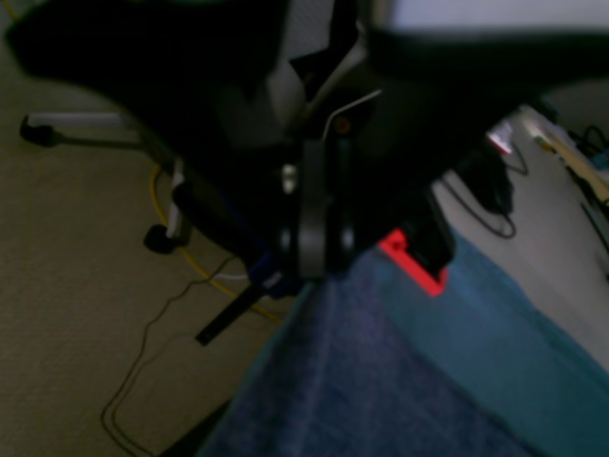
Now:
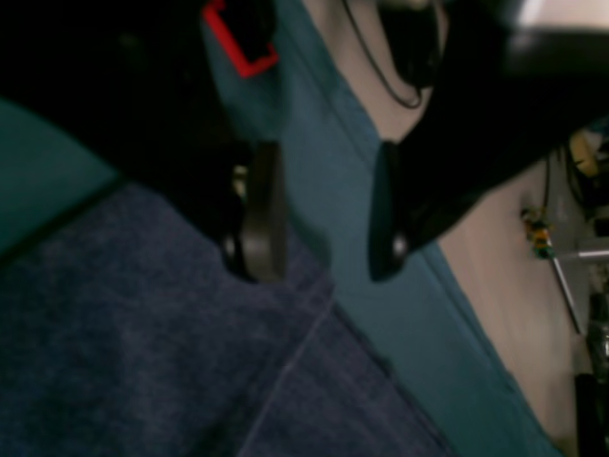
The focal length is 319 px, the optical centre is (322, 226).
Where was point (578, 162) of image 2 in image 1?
[606, 201]
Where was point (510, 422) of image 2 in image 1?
out of view
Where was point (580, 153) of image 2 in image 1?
[603, 193]
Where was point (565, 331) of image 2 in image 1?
out of view
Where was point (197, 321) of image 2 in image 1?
out of view
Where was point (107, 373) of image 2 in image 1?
out of view
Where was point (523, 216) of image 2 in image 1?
out of view
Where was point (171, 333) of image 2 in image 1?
out of view
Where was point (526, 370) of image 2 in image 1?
out of view
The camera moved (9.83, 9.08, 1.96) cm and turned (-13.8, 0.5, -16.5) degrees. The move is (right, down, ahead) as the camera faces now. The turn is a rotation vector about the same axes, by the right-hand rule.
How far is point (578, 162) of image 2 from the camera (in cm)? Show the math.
Match in image 1: (606, 201)
Lens distortion: too large to triangulate
Depth by eye ≈ 83.5 cm
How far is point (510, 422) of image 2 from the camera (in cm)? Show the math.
Match in image 1: out of view, so can't triangulate
Depth by eye ≈ 34.5 cm
